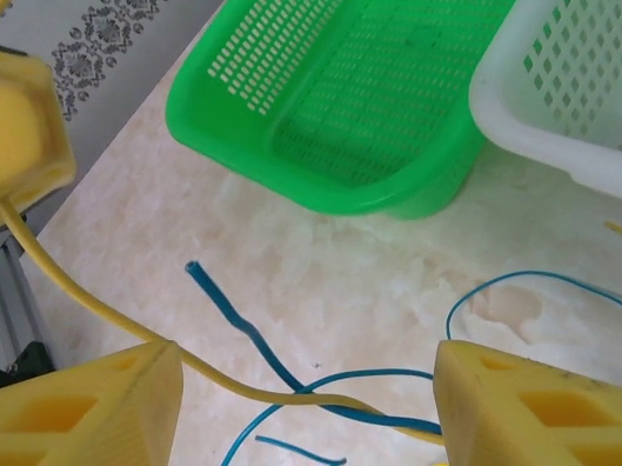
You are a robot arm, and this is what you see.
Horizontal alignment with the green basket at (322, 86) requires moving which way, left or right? Right
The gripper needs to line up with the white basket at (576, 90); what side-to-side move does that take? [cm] 14.9 cm right
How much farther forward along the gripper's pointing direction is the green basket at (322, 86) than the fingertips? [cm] Approx. 36.1 cm
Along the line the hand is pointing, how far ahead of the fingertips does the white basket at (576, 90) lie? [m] Approx. 0.181 m
